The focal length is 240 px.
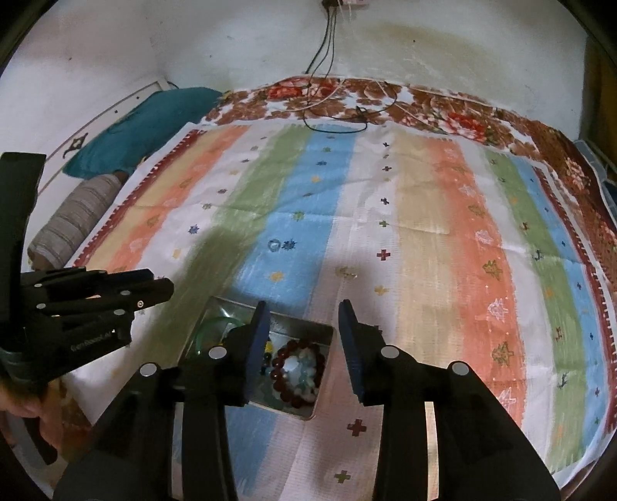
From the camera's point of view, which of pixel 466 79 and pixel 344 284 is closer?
pixel 344 284

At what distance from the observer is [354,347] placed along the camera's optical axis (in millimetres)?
83

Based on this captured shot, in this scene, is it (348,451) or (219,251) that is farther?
(219,251)

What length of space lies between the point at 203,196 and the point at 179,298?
246 millimetres

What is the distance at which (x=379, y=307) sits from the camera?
27.8 cm

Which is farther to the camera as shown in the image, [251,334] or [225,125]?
[225,125]

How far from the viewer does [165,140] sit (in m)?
0.663

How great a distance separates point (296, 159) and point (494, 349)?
0.522 meters

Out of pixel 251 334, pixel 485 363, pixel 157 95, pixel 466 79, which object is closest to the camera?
pixel 251 334

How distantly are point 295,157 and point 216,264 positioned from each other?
312mm

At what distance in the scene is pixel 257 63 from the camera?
0.764m

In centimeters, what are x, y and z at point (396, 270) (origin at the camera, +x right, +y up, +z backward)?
(12.0, -2.6, -30.8)

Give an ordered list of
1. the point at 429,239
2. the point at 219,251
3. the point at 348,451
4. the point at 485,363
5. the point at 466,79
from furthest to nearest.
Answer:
the point at 466,79 → the point at 219,251 → the point at 429,239 → the point at 485,363 → the point at 348,451

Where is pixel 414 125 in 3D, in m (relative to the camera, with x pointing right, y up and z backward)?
(0.325, 0.386, -0.601)

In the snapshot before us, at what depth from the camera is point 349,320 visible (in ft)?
0.338

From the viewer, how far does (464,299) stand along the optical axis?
270 millimetres

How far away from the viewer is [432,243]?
329mm

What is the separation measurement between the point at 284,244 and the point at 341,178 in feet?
0.627

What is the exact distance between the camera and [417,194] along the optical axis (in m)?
0.403

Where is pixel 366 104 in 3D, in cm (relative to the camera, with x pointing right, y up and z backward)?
(19.8, 50.1, -67.7)

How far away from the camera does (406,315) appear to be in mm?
268

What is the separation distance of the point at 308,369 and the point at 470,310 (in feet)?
0.738

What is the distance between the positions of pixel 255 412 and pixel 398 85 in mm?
992
